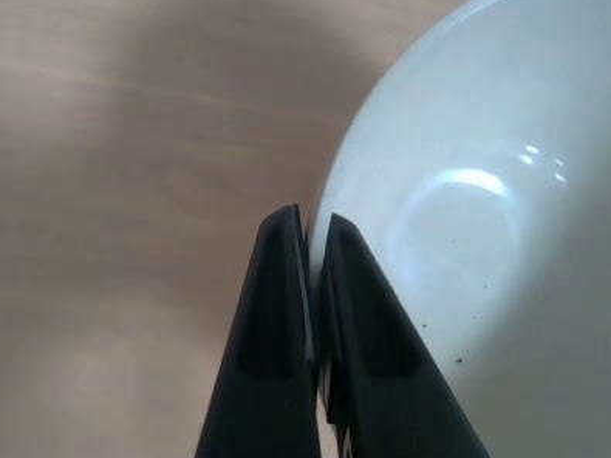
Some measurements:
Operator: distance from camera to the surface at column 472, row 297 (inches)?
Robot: 7.0in from the camera.
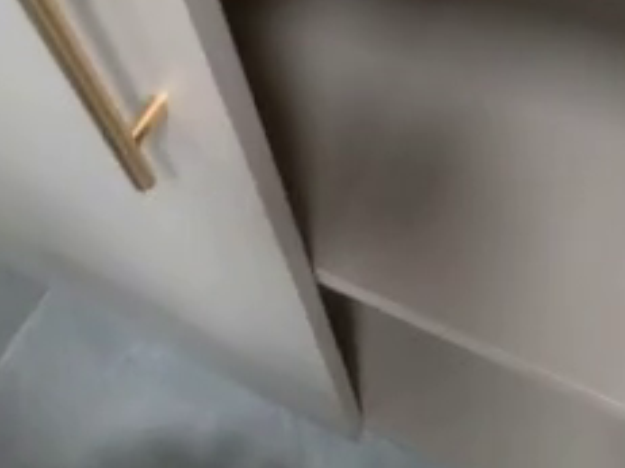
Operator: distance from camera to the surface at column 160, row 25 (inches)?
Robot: 13.2in from the camera.
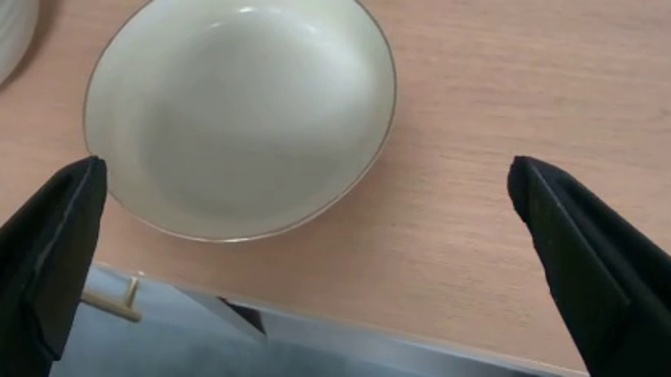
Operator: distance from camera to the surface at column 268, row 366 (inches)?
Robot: 38.1in from the camera.
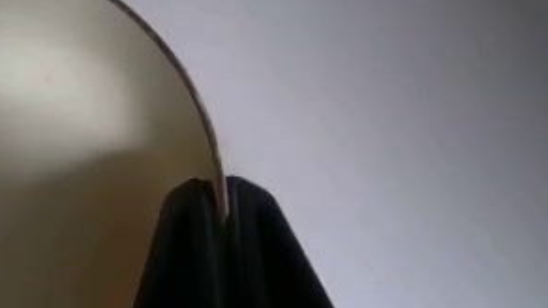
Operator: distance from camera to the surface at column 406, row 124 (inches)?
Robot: 7.6in from the camera.
